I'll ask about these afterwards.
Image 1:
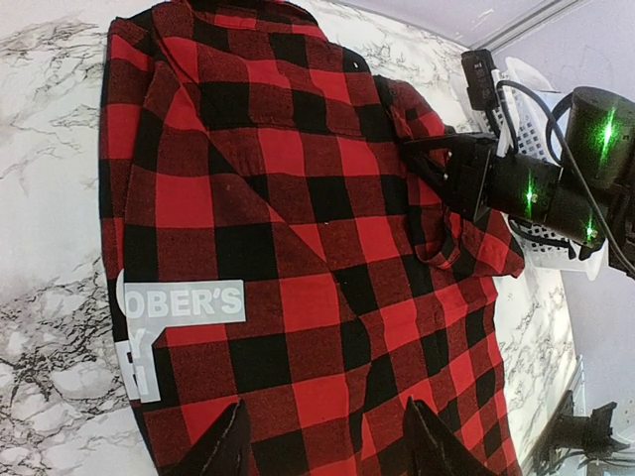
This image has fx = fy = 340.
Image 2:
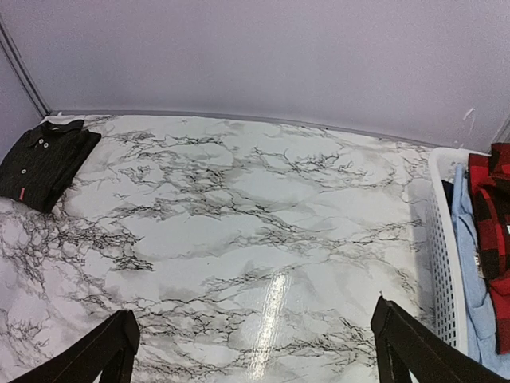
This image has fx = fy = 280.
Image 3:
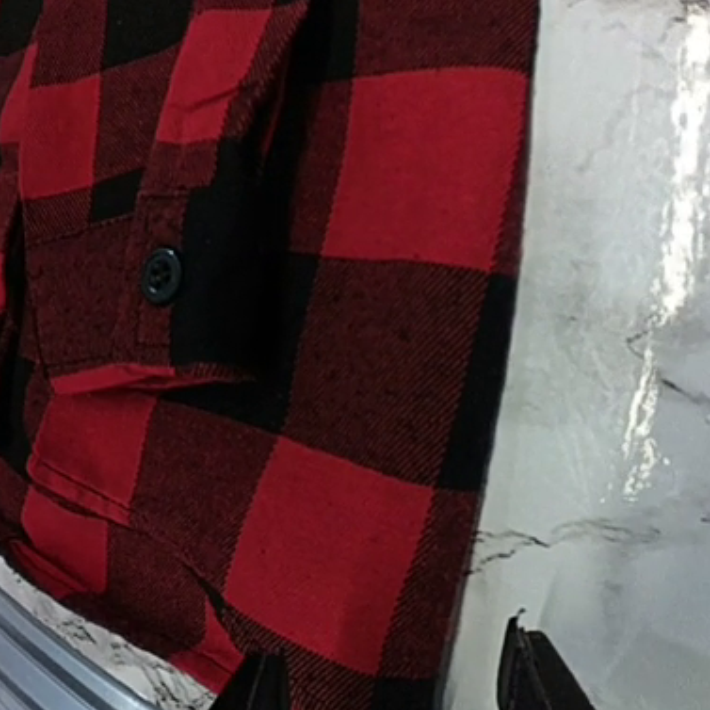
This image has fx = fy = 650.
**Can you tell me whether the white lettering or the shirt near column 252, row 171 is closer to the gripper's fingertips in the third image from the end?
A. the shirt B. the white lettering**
B

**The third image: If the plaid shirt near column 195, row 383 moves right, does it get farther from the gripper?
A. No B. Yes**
A

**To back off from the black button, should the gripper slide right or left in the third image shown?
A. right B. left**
A

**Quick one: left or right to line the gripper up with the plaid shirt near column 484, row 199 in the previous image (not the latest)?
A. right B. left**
A

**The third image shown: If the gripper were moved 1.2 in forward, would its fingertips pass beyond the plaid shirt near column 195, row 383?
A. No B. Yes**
A

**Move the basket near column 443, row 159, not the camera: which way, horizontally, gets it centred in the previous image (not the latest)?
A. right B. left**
B

